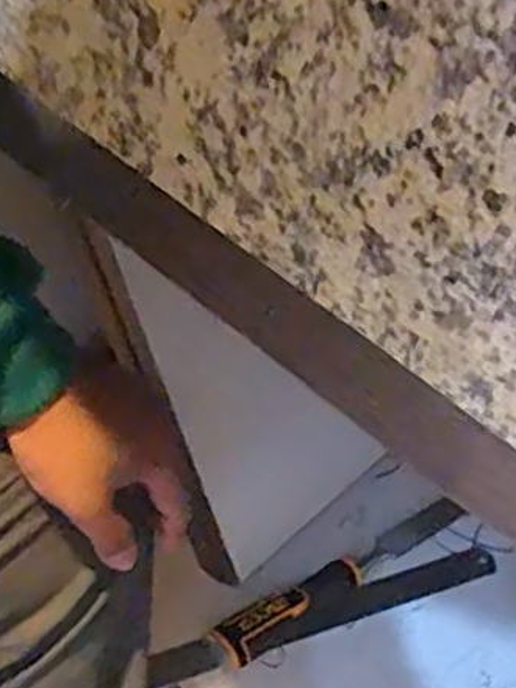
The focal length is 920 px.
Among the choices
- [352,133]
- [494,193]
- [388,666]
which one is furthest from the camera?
[388,666]

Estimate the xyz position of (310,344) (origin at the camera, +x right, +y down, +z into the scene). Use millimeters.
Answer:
(18, 1, 328)

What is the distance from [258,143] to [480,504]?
14.0 cm

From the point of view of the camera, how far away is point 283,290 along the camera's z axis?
12.77 inches

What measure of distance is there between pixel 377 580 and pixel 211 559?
13.9 cm

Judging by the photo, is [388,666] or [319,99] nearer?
[319,99]

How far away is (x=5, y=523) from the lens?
1.616 ft

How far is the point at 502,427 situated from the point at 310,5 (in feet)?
0.349

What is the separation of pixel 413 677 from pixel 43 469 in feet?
1.192

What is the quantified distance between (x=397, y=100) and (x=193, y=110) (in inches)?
2.73

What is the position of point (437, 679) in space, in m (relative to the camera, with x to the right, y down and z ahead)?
(0.138, 0.258, 0.683)

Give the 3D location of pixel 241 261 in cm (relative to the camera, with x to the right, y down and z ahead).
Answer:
(-0.6, -2.8, 33.0)

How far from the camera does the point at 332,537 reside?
77.1cm

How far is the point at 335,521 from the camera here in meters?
0.775

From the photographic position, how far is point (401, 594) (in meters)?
0.734

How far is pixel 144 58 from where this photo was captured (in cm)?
25.4

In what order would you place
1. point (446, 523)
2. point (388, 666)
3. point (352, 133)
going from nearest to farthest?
point (352, 133) < point (388, 666) < point (446, 523)

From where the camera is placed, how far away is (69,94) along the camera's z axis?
0.291 meters

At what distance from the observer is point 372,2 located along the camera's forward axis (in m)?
0.193

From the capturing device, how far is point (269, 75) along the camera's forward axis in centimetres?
22.5

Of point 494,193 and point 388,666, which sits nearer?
point 494,193

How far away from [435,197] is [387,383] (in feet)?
0.372
